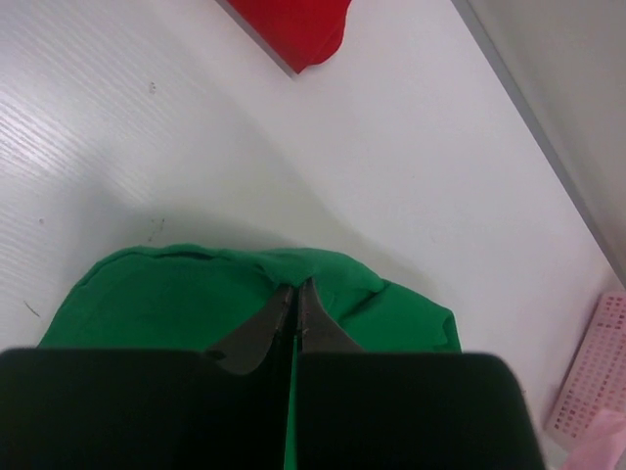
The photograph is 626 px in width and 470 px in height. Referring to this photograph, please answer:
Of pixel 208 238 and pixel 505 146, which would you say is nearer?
pixel 208 238

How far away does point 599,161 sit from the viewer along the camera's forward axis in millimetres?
546

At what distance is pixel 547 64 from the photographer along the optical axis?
456mm

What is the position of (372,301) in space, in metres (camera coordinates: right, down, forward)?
(0.058, 0.061, 0.377)

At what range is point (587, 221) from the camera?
623 millimetres

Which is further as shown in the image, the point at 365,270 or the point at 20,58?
the point at 365,270

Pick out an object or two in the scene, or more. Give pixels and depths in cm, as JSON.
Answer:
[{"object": "cloth", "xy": [148, 295], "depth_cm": 27.7}]

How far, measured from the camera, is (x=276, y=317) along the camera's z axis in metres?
0.10

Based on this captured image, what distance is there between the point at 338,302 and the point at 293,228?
8.4 cm

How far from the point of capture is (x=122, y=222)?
0.883 feet

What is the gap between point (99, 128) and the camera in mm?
254

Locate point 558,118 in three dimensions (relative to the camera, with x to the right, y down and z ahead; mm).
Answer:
(333, -163, 517)

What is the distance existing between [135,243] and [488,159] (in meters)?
0.41

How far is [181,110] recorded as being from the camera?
280 millimetres

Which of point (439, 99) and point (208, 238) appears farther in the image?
point (439, 99)

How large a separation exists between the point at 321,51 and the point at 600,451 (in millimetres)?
642

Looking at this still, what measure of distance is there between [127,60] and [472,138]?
0.37m

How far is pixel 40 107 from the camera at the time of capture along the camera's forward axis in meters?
0.24
